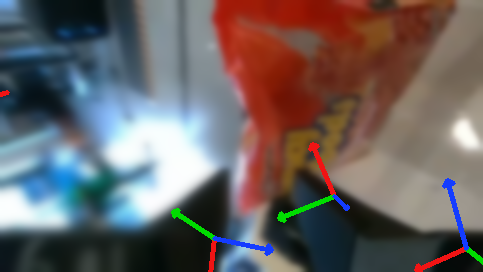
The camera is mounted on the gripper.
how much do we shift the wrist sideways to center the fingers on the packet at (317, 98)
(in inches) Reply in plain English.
Measured sideways from the fingers, the position of the packet at (317, 98) is 0.9 inches to the right.
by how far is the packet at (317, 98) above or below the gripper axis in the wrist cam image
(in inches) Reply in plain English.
The vertical component of the packet at (317, 98)'s offset from the gripper axis, in the wrist image, is 1.4 inches up.
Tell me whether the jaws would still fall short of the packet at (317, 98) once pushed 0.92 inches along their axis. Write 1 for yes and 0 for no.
0
